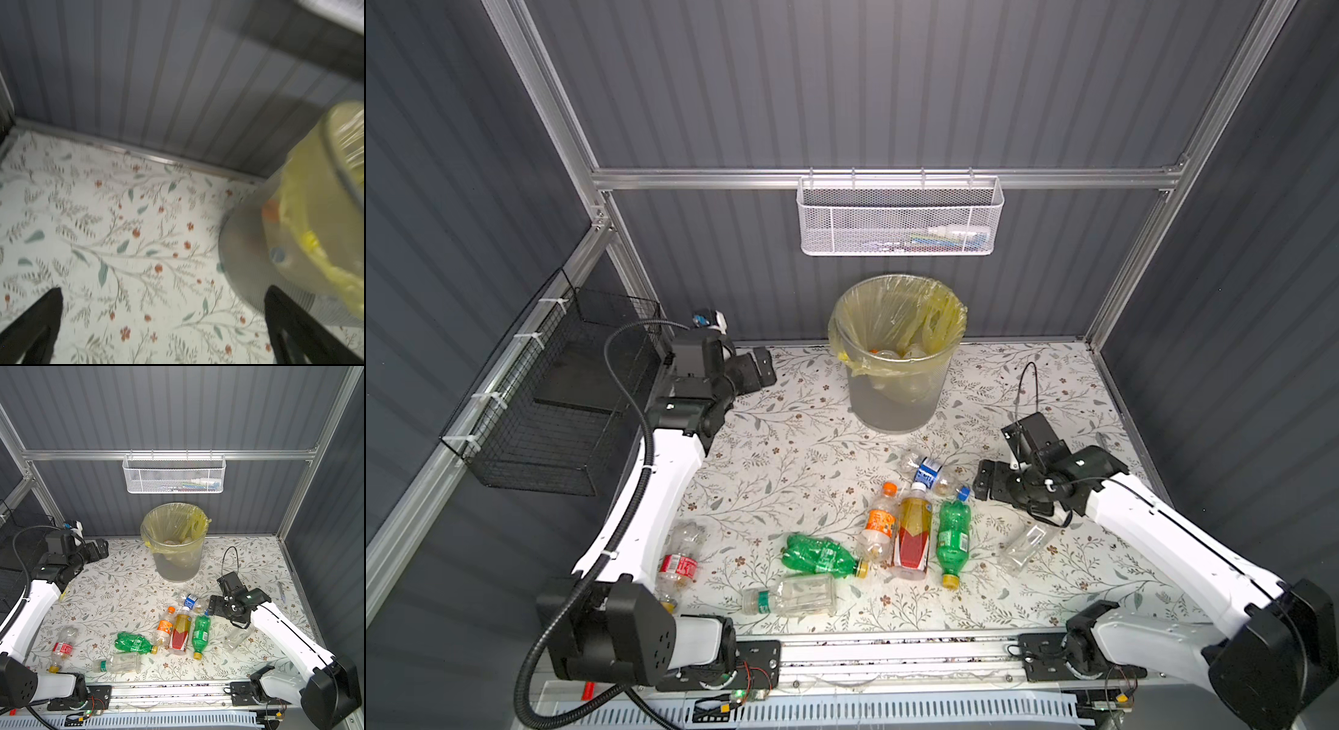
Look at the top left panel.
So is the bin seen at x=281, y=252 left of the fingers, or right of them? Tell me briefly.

To bring the tool in line with the bin seen at x=281, y=252, nudge it right.

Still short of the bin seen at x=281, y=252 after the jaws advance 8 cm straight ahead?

yes

